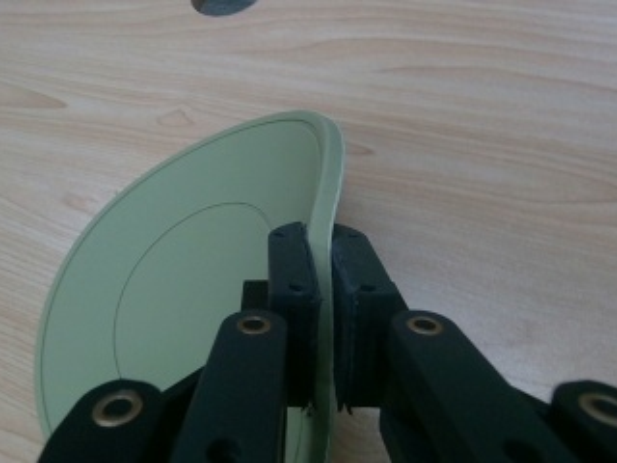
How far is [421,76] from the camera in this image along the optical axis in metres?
0.20

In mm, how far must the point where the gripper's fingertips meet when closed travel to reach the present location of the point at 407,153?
94

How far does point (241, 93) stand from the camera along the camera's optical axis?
213 millimetres

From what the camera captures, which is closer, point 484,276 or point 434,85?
point 484,276

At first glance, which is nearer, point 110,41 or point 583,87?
point 583,87

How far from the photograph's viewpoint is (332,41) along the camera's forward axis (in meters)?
0.22

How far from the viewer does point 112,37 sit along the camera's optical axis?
24.7 cm

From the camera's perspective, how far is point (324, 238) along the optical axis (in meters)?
0.10

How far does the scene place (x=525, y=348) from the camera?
0.15 m

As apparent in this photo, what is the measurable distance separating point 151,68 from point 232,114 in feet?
0.21

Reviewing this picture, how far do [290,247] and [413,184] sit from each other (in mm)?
103

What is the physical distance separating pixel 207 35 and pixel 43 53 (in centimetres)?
11.1

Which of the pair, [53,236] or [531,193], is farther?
[53,236]

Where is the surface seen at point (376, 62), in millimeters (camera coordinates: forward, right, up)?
(209, 33, 83)

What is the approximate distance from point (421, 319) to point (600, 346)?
4.30 inches

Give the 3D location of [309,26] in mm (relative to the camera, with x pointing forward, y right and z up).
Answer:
(226, 0, 111)

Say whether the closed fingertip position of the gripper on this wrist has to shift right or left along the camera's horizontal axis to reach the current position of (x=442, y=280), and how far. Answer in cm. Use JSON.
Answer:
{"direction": "right", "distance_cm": 5.0}

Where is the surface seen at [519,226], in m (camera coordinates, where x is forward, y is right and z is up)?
(0.166, 0.080, 0.002)

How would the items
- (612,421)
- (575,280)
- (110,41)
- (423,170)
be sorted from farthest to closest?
(110,41) → (423,170) → (575,280) → (612,421)

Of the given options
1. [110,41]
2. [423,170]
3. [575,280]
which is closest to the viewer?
[575,280]

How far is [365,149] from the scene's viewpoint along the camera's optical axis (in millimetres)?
190

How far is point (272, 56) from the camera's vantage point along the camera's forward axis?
8.67 inches

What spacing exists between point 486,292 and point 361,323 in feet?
0.32

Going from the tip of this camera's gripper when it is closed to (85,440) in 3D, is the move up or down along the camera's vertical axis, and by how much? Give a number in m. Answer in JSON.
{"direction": "down", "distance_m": 0.019}

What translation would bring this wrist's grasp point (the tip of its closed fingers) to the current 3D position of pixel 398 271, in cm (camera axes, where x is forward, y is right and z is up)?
(5.3, 3.4, -0.9)

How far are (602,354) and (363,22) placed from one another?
181 millimetres

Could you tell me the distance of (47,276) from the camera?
7.28 inches
